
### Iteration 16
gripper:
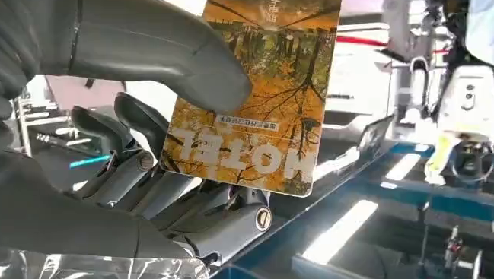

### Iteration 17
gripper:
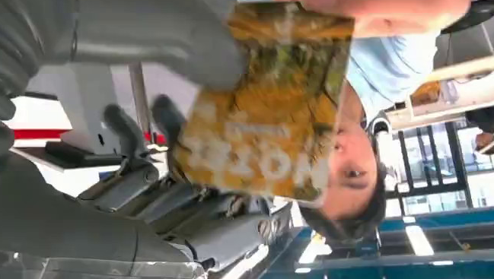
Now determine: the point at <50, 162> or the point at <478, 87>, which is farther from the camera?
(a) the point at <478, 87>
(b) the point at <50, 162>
a

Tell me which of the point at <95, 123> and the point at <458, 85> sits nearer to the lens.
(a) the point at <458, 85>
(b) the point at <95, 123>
b

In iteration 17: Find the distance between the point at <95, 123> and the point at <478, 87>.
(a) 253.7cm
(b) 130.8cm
a

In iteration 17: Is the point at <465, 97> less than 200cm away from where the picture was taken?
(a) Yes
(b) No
b

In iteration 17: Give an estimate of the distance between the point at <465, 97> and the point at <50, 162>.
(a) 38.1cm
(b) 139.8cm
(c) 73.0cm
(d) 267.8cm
d

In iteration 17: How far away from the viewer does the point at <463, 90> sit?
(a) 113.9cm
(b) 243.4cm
b

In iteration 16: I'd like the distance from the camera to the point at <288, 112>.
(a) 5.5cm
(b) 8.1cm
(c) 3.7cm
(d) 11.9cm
d

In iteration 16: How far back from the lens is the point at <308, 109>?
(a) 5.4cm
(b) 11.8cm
b

